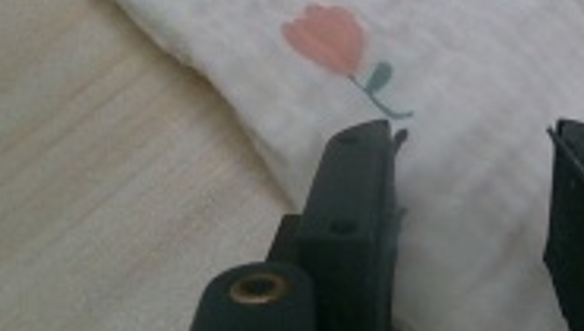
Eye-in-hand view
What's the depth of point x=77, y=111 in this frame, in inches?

The camera is 4.7 inches from point x=77, y=111.

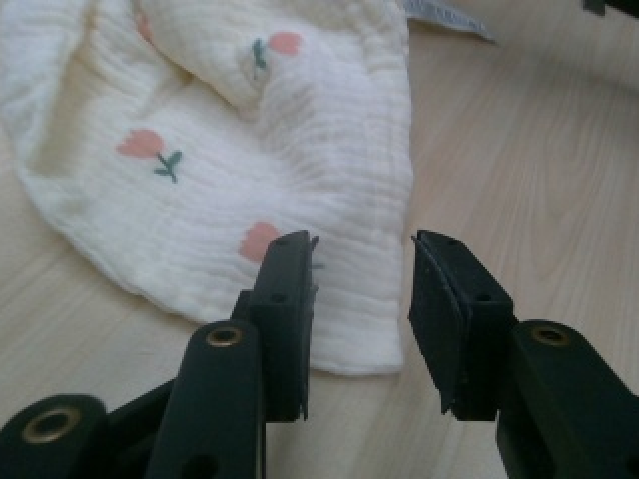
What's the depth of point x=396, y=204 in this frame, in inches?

The camera is 5.4 inches from point x=396, y=204.

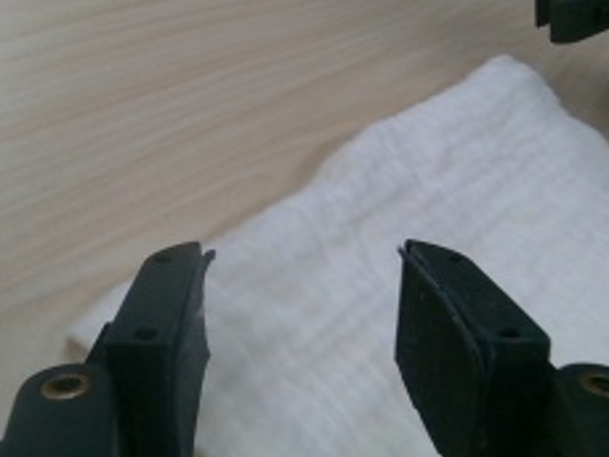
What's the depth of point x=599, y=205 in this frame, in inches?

The camera is 11.6 inches from point x=599, y=205.

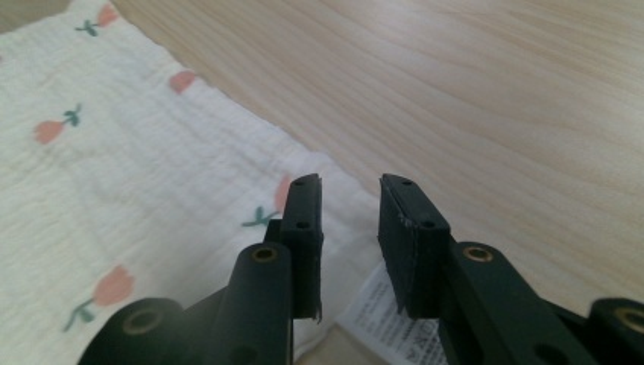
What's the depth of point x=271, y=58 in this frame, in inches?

The camera is 7.1 inches from point x=271, y=58.

